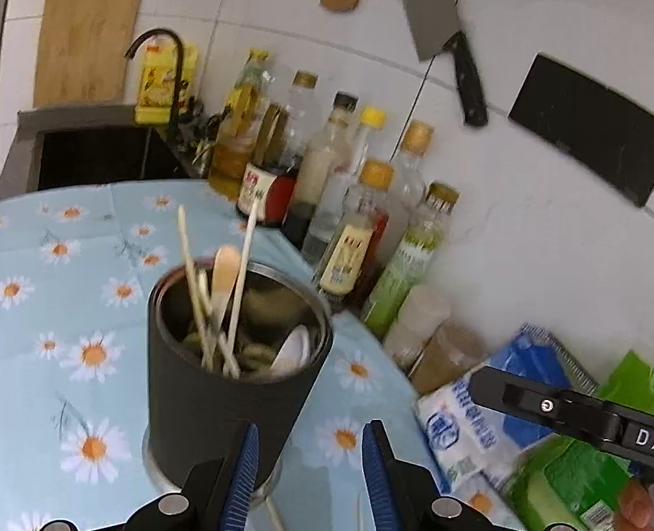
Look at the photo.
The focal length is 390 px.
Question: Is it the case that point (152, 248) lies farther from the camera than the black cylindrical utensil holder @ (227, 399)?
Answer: yes

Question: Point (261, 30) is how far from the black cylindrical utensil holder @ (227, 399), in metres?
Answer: The distance is about 0.844 m.

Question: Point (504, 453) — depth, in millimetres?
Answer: 341 mm, roughly.

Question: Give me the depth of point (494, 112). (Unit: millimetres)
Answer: Roughly 399 mm from the viewpoint.

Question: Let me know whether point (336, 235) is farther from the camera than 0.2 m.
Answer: yes

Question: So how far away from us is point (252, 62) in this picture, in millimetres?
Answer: Maybe 698 mm.

